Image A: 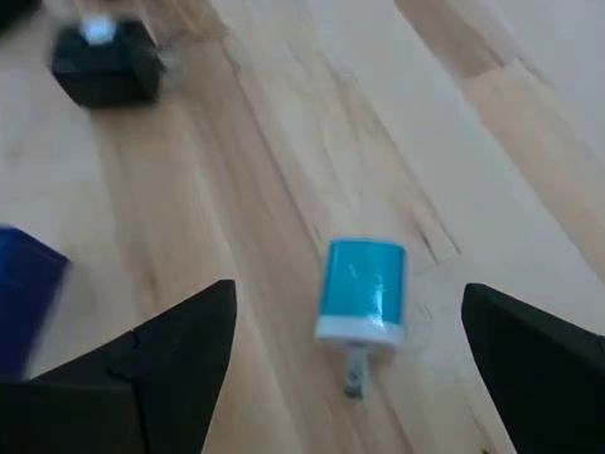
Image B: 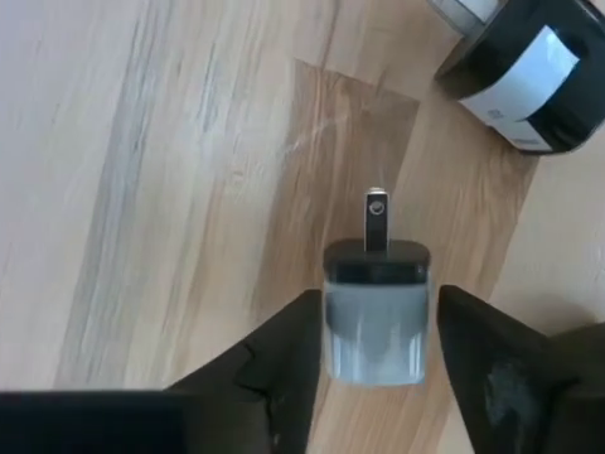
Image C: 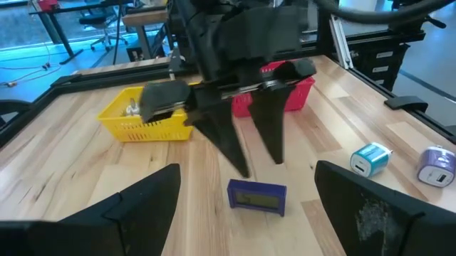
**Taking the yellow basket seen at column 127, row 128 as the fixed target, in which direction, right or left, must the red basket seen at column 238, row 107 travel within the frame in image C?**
Left.

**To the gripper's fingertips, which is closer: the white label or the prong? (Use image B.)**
The prong.

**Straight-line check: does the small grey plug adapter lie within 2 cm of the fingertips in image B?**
Yep.

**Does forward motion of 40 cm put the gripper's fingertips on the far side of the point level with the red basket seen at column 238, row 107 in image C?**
Yep.

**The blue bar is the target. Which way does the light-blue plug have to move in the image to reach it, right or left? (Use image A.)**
Left.

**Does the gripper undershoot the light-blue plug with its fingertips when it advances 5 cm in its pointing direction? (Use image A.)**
Nope.

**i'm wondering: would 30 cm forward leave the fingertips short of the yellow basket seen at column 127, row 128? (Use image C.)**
Nope.

